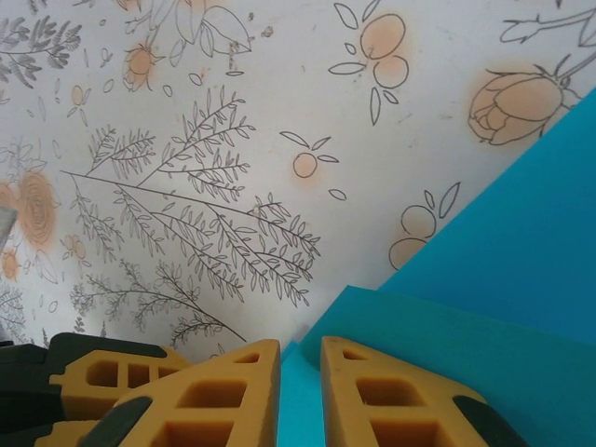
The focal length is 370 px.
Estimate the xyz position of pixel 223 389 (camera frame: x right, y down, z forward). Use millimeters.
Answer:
(-15, 33, 72)

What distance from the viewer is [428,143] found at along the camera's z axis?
0.097 meters

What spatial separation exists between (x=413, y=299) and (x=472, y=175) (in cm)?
3.8

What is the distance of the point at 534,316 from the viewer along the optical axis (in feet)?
0.229

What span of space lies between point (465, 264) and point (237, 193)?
0.270ft

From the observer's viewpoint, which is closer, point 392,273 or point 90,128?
point 392,273

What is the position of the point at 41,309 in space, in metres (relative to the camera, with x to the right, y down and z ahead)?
(-0.157, 0.053, 0.221)

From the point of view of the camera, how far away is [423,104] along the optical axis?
9.7cm

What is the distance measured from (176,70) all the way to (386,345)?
0.410ft

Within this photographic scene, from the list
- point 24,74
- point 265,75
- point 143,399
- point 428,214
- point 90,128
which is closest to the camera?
point 143,399

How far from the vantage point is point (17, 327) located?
24.1 centimetres

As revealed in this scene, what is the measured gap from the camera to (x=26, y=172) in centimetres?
21.3

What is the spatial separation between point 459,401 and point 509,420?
0.013 metres

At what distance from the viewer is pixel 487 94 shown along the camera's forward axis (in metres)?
0.089

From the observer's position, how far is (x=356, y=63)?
10.5cm

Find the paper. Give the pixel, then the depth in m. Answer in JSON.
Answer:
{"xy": [503, 270], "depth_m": 0.072}

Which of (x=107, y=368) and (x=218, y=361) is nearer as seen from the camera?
(x=218, y=361)

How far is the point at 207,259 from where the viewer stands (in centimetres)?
14.4
